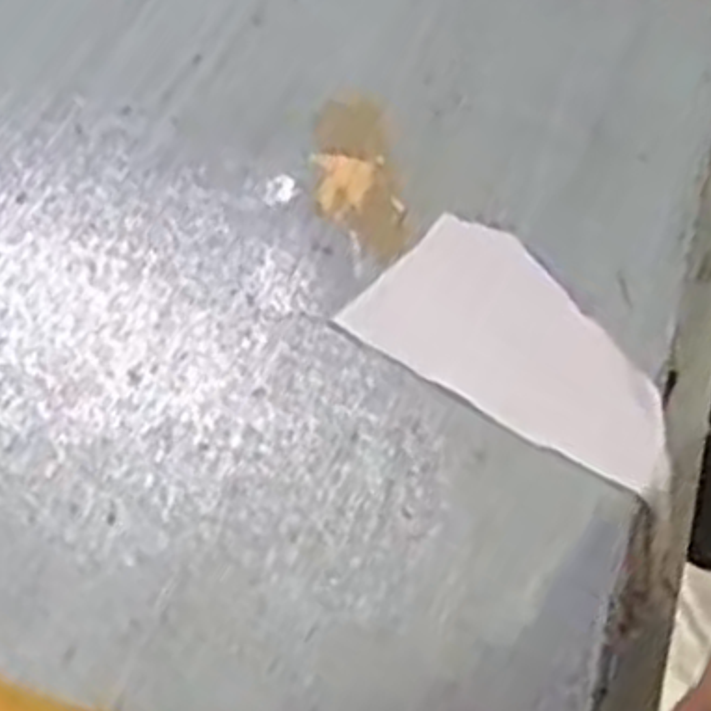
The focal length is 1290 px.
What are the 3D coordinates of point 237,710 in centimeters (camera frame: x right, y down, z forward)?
(-3.6, 10.7, 40.5)

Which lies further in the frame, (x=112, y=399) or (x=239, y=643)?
(x=112, y=399)

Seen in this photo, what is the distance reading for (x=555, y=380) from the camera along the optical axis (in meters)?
0.477

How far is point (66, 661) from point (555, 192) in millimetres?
263

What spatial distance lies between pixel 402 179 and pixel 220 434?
5.62 inches

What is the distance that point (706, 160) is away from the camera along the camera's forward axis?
569mm

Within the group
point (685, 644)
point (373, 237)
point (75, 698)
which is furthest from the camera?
point (685, 644)

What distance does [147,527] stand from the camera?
43.9 cm

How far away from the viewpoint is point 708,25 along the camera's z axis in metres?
0.608

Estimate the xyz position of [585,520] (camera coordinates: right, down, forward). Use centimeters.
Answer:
(8.0, 5.7, 45.0)

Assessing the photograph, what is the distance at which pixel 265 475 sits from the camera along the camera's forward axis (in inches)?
17.85

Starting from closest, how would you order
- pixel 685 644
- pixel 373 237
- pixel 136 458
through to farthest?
pixel 136 458 < pixel 373 237 < pixel 685 644

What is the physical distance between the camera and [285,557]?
43.6 centimetres

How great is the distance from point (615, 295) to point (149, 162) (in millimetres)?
199

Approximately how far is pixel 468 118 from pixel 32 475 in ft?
0.790

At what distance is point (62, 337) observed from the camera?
18.95 inches

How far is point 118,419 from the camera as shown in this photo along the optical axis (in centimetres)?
46.4

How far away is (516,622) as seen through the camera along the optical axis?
1.382 ft

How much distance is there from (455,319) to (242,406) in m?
0.088

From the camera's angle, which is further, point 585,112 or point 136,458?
point 585,112

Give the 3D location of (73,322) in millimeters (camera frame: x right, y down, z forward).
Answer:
(-104, -12, 485)

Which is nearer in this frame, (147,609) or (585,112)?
(147,609)

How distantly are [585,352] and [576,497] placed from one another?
59 mm
